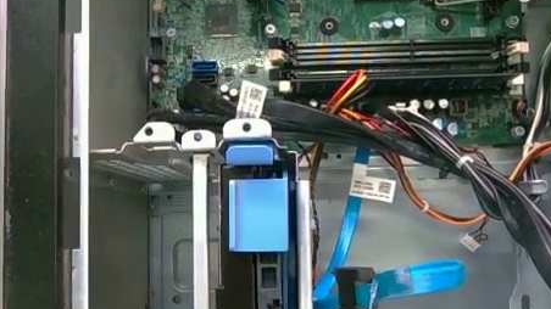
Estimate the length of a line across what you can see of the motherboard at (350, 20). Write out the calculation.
Real span ≈ 24.2 cm
Edge pixels: (151, 20), (522, 20)
Span in pixels = 522 − 151 = 371 px
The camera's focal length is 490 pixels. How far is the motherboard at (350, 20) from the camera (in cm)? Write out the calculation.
Distance = focal length × real span / span in pixels = 490 × 24.2 / 371 = 32.0 cm
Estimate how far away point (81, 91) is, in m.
0.17
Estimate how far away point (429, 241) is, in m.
0.32
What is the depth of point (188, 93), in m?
0.27
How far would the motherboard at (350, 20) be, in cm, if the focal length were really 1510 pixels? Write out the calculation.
Distance = focal length × real span / span in pixels = 1510 × 24.2 / 371 = 98.5 cm
